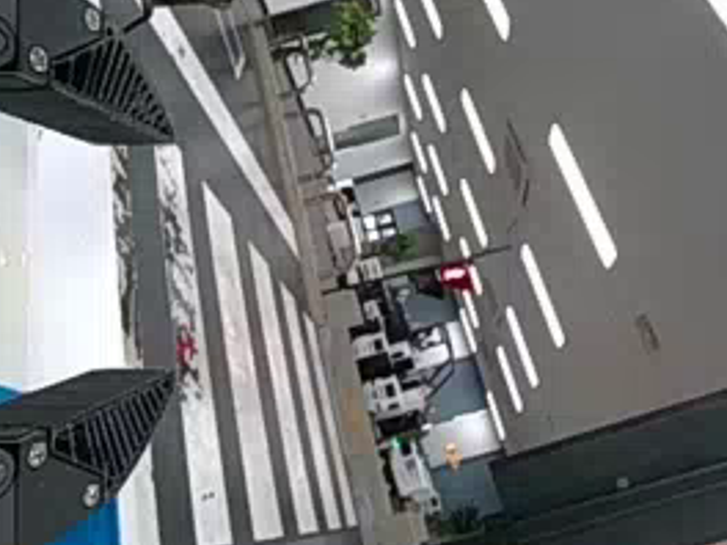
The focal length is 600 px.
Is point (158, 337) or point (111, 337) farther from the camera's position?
point (158, 337)

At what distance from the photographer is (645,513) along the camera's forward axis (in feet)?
4.93

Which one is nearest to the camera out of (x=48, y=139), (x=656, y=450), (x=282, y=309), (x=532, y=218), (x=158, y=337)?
(x=48, y=139)

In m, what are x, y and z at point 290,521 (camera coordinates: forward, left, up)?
(3.796, 0.457, -1.561)

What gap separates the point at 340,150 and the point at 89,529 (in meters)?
8.07

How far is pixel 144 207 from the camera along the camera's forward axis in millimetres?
2853

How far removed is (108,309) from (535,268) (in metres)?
6.29

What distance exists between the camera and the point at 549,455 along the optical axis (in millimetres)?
1626

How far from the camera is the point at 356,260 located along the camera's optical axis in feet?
27.17

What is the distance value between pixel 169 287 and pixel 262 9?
5891mm

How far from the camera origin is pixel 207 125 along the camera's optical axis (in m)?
4.57

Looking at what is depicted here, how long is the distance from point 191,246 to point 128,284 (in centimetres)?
93.8

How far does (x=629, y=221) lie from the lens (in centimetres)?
405.8

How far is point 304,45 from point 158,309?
589.6cm

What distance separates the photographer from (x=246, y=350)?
3851 millimetres

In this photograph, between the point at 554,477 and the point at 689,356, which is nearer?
the point at 554,477

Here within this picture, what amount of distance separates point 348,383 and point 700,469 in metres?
6.04

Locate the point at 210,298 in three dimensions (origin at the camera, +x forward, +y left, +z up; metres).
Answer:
(3.441, 0.873, -0.147)

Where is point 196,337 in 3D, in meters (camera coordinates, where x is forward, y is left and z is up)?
(3.074, 0.849, -0.328)

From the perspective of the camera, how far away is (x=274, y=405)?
4.13 meters

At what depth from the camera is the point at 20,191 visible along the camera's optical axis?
541mm

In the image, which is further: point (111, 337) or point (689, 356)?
point (689, 356)

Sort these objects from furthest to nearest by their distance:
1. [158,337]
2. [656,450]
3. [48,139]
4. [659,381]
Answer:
1. [659,381]
2. [158,337]
3. [656,450]
4. [48,139]
